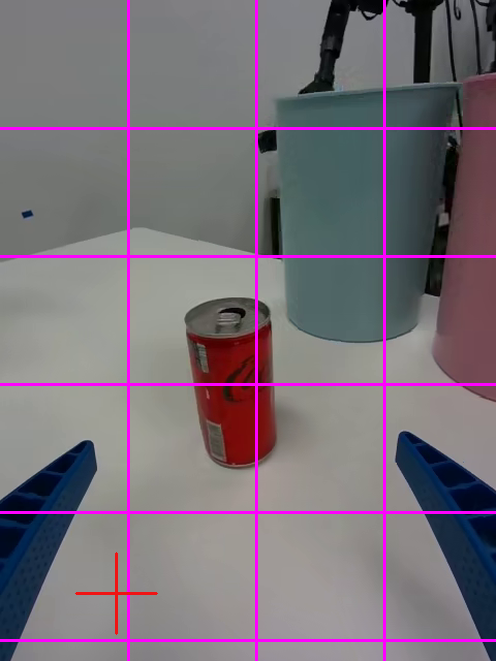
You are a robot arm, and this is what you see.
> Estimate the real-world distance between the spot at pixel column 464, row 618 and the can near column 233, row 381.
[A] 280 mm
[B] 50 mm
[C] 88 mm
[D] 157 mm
[D] 157 mm
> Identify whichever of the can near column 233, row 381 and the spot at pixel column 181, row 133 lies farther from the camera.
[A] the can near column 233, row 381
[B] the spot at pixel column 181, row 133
[B] the spot at pixel column 181, row 133
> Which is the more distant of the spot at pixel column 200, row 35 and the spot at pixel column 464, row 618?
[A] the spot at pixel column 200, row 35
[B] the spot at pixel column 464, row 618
[A] the spot at pixel column 200, row 35
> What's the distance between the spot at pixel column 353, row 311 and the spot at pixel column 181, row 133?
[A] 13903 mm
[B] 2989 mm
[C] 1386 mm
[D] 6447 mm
[C] 1386 mm
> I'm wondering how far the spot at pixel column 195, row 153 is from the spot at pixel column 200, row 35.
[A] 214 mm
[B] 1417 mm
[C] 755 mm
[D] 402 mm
[D] 402 mm
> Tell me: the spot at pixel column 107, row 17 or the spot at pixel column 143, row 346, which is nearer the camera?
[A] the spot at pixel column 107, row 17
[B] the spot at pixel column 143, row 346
[B] the spot at pixel column 143, row 346
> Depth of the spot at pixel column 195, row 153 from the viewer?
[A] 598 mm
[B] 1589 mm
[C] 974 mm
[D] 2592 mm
[B] 1589 mm
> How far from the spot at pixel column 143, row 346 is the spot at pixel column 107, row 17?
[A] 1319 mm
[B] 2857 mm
[A] 1319 mm
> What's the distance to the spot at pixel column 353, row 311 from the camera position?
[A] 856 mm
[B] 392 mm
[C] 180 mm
[B] 392 mm
